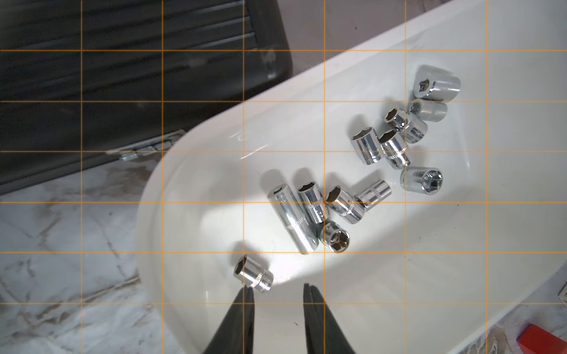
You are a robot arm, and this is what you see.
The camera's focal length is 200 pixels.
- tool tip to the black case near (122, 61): 4 in
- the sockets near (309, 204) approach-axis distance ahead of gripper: 2 in
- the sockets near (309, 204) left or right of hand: right
